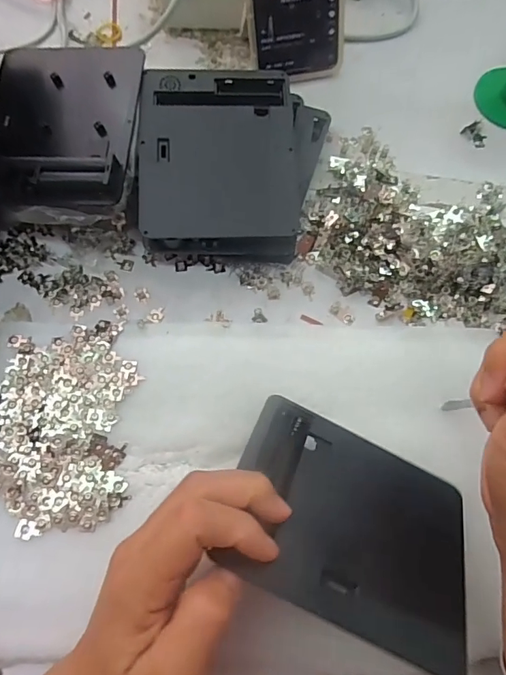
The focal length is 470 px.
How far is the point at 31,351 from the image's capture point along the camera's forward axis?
32.8cm

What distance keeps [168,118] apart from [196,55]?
13.8 centimetres

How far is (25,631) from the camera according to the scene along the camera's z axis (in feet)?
0.898

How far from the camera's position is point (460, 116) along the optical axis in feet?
1.355

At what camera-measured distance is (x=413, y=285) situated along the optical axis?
0.354 metres

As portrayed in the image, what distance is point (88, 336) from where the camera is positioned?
1.101ft

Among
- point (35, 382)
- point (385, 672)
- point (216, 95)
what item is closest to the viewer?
point (385, 672)

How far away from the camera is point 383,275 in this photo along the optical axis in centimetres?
35.5

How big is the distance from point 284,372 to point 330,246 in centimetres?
10.9

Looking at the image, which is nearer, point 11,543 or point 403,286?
point 11,543

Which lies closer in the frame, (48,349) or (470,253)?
(48,349)

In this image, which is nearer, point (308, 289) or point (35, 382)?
point (35, 382)

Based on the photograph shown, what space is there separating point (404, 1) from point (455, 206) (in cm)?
23.2

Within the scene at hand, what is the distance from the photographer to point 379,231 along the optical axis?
361mm

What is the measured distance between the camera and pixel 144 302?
0.352m

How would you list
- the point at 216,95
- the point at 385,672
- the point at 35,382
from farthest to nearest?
the point at 216,95, the point at 35,382, the point at 385,672

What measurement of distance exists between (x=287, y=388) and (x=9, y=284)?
0.728ft

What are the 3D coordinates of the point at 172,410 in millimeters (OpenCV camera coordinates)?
(-55, 50, 318)

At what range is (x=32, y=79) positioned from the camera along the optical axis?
0.363m

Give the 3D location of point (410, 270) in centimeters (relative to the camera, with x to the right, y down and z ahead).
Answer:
(12.1, -5.1, 35.5)

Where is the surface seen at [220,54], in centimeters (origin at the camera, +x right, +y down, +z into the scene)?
(-3.0, -26.2, 43.6)

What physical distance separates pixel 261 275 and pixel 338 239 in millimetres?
66

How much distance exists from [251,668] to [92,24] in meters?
0.538
